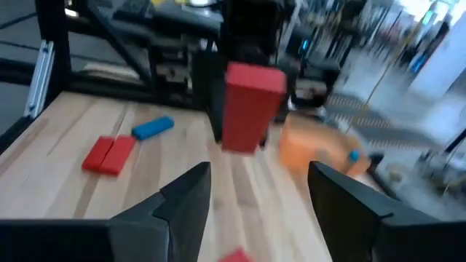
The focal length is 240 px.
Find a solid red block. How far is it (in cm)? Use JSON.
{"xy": [256, 83], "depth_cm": 12.4}
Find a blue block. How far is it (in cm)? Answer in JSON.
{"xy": [149, 129], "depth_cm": 47.9}
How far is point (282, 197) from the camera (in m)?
0.446
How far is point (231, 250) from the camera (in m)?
0.330
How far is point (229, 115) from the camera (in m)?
0.145
